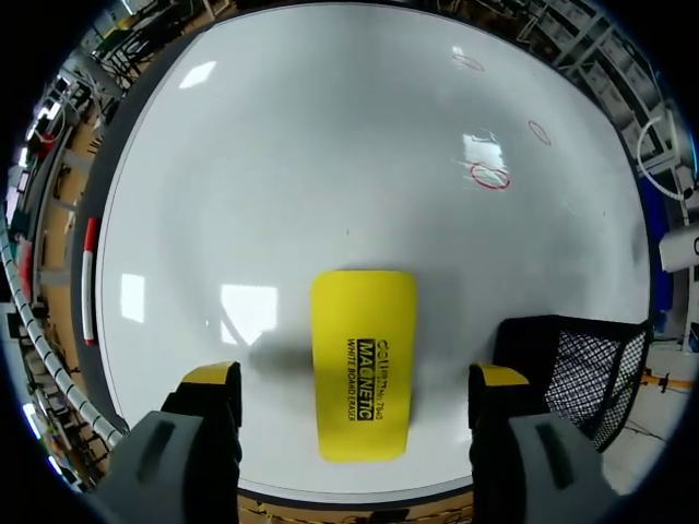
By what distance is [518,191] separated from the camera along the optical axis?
14.2 centimetres

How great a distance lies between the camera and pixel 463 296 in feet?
0.436

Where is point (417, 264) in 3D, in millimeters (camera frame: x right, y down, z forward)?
(37, -2, 133)

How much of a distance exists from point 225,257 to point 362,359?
3.99 inches

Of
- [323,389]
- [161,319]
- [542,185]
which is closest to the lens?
[323,389]

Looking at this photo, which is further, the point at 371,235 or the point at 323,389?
the point at 371,235

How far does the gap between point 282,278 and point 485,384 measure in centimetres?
11.6

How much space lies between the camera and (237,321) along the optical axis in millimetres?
126

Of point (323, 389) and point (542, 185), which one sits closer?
point (323, 389)

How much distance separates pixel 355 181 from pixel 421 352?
0.112 metres

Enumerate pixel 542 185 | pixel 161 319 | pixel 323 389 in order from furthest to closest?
1. pixel 542 185
2. pixel 161 319
3. pixel 323 389

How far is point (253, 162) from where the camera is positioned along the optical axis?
0.438ft

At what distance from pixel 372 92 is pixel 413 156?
68mm

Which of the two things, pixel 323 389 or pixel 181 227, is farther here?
pixel 181 227

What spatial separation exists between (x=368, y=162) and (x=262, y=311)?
0.114m

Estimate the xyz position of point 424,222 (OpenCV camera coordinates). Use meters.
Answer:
(0.042, -0.028, 0.135)

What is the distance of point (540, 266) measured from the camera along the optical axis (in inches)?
5.42

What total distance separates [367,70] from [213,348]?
247 mm

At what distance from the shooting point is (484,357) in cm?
13.0

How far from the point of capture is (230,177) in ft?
0.433

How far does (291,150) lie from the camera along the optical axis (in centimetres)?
13.5

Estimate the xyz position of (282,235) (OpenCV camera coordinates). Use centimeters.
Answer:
(-4.3, -1.9, 13.1)

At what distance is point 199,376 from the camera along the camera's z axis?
0.068m
